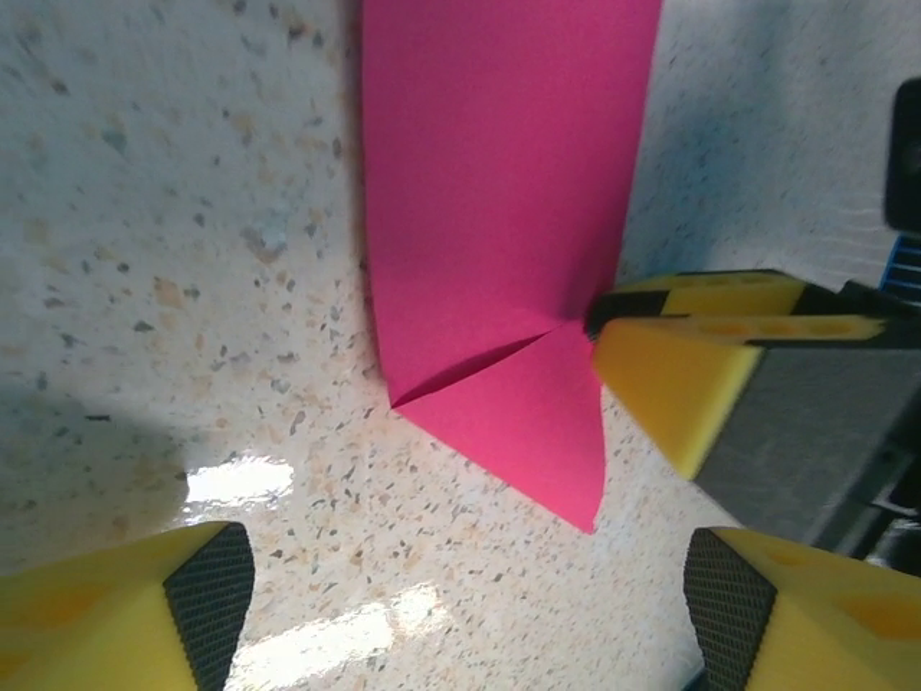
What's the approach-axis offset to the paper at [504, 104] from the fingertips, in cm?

6.5 cm

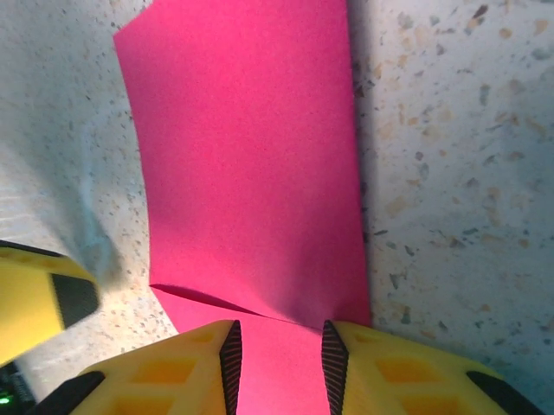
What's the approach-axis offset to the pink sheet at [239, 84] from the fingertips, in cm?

3.4 cm

